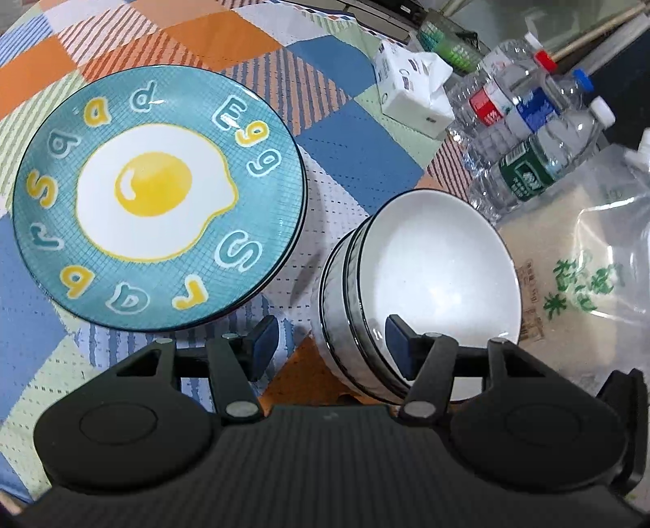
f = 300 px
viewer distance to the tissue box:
320 millimetres.
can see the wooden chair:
N.
